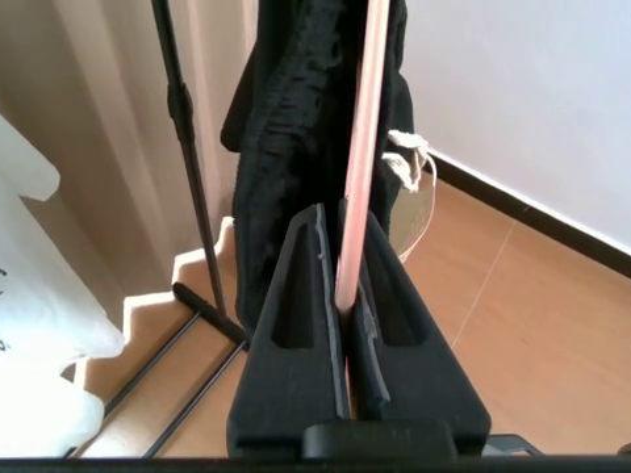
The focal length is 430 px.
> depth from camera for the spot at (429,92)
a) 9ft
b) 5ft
b
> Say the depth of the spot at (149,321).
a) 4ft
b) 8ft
a
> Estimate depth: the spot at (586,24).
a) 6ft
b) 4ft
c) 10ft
b
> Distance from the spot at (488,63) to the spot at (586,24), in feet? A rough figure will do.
1ft
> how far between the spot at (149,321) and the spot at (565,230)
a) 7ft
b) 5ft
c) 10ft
b
